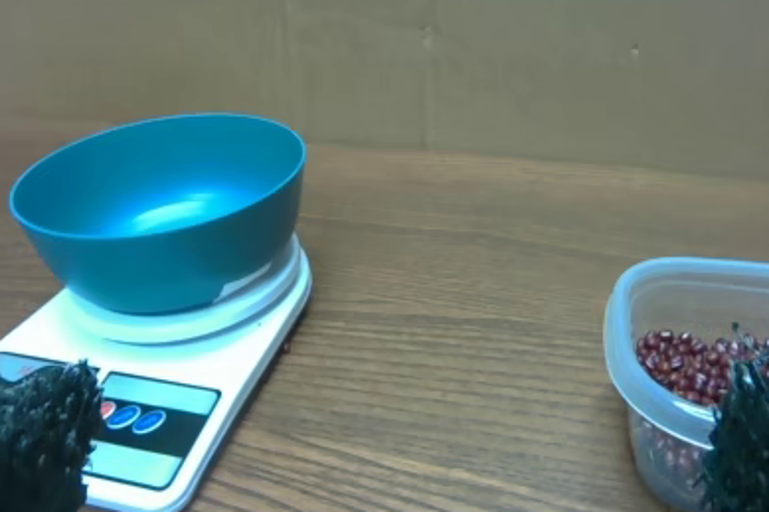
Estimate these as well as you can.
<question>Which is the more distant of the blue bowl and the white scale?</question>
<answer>The blue bowl.</answer>
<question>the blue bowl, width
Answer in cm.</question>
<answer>Approx. 13.6cm.</answer>
